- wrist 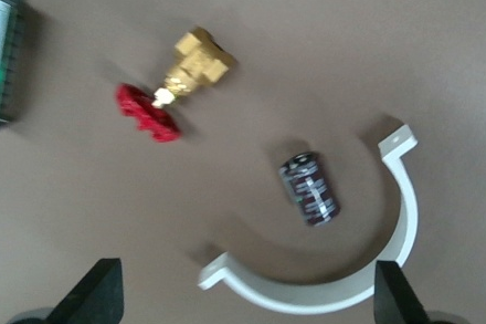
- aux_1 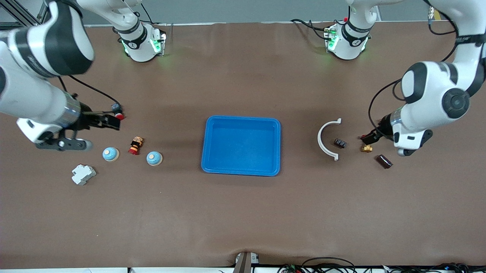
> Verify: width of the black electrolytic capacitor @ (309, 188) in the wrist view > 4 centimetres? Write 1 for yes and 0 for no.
0
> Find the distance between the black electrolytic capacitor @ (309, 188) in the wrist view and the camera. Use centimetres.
29.9 centimetres
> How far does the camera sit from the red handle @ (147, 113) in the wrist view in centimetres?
27.2 centimetres
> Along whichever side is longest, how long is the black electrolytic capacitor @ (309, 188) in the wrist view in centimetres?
5.2 centimetres
